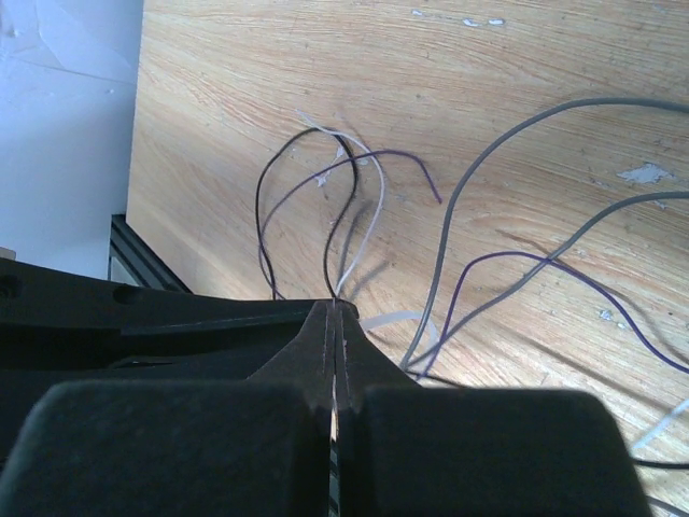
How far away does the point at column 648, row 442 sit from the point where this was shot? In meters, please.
0.184 meters.
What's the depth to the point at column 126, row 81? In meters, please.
0.594 meters.
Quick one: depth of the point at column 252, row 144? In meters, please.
0.378 meters.
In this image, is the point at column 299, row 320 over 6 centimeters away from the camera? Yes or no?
Yes.
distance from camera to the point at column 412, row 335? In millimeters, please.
270 millimeters.
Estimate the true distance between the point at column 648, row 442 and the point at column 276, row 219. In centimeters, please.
28.8 centimeters.
